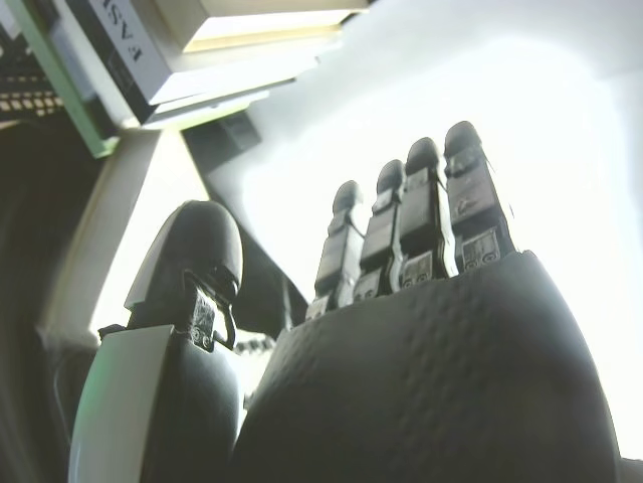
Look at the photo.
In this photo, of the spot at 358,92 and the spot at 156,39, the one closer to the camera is the spot at 156,39.
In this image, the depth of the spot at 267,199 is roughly 69.9 cm.
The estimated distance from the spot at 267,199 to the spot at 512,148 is 47.0 cm.
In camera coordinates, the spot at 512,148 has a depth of 41.1 cm.
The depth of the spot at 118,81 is 21.1 cm.
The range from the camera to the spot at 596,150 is 36.9 cm.
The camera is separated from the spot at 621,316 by 46.8 cm.
